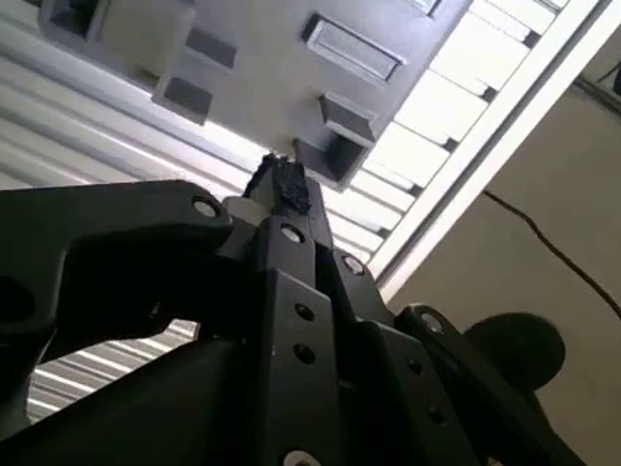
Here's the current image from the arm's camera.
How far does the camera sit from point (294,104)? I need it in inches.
14.1in

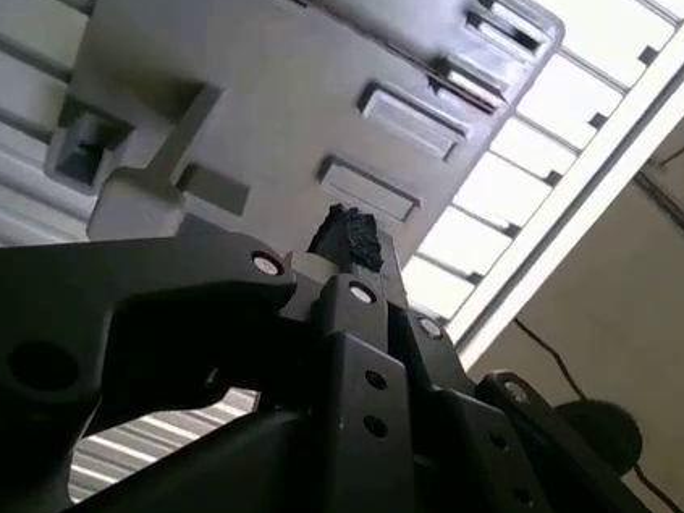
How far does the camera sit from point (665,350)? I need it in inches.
57.2in

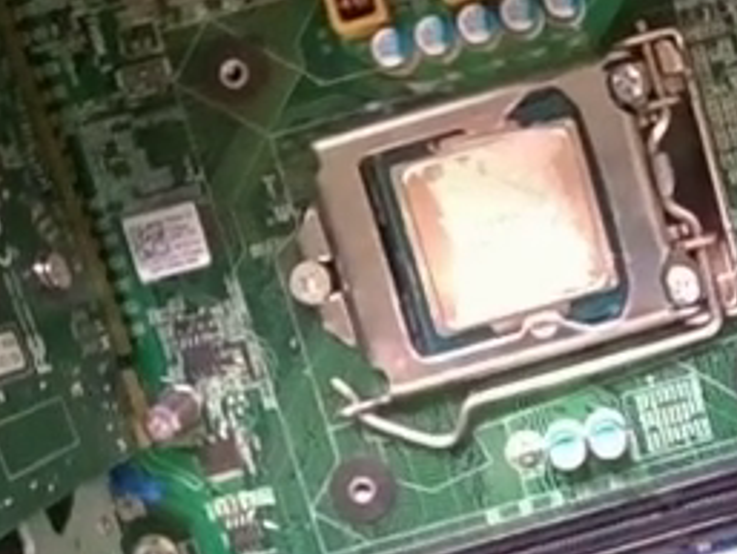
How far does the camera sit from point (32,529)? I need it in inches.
6.5in

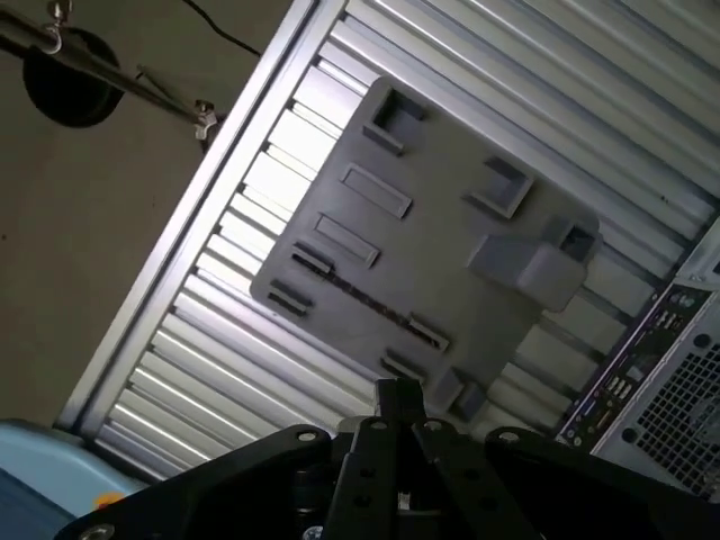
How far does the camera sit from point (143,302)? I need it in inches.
14.8in

